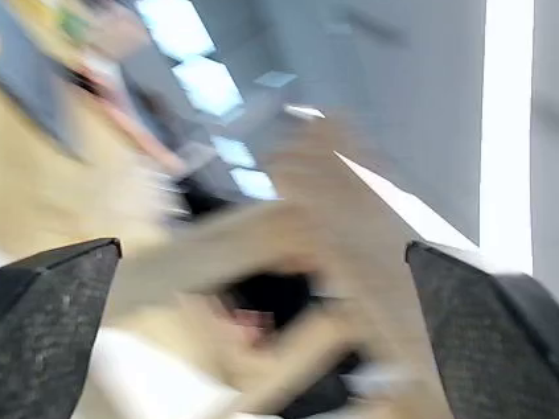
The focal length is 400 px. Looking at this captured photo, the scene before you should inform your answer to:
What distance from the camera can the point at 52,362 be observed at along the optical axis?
69 millimetres

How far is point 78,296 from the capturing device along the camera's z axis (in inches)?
3.08

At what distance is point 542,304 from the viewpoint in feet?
0.216

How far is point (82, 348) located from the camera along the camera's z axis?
82mm

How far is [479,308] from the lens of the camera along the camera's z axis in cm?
7.1

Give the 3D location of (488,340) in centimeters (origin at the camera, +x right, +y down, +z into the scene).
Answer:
(3.4, 2.2, 6.8)

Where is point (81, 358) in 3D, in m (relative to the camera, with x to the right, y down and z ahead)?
(-0.042, 0.031, 0.082)

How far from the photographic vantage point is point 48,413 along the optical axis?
68 mm

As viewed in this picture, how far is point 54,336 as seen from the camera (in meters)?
0.069

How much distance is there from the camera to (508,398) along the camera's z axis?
0.210 ft

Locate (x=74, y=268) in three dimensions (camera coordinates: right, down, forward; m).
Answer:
(-0.040, 0.012, 0.076)

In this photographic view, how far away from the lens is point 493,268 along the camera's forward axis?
72 mm
